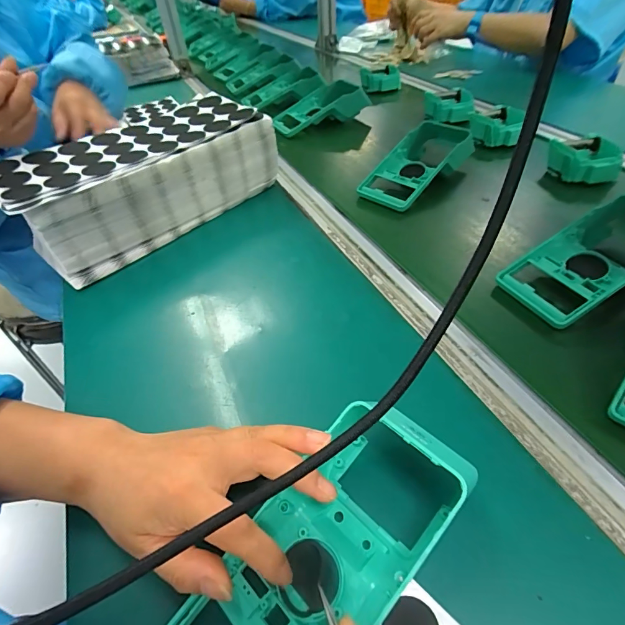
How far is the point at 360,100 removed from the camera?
720mm

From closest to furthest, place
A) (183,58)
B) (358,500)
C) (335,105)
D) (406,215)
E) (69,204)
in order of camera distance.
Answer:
(358,500) → (69,204) → (406,215) → (335,105) → (183,58)

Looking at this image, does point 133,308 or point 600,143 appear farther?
point 600,143

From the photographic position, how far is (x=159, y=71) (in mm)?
1015

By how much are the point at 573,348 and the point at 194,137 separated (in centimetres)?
46.0

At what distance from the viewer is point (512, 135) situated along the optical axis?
1.972 feet

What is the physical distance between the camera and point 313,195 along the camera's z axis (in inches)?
21.44

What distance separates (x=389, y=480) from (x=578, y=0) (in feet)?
3.269

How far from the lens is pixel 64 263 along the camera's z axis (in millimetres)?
407

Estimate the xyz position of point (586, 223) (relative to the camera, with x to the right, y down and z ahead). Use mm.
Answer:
(283, -92, 396)

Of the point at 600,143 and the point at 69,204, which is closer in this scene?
the point at 69,204

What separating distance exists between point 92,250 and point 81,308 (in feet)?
0.214

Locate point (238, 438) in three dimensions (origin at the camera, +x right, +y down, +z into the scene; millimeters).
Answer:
(-44, 75, 228)

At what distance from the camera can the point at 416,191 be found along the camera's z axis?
0.508 meters

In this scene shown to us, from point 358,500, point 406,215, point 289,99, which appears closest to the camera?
point 358,500

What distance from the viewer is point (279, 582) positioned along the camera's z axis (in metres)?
0.207

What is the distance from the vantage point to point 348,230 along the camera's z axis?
1.558 feet

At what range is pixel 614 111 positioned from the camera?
2.685 ft

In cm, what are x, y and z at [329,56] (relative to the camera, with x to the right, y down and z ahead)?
(5.1, -76.9, 115.0)

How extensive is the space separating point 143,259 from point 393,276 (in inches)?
11.57

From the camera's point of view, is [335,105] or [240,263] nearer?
[240,263]

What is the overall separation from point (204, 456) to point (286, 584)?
0.270 feet

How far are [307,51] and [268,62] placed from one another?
13.35 inches
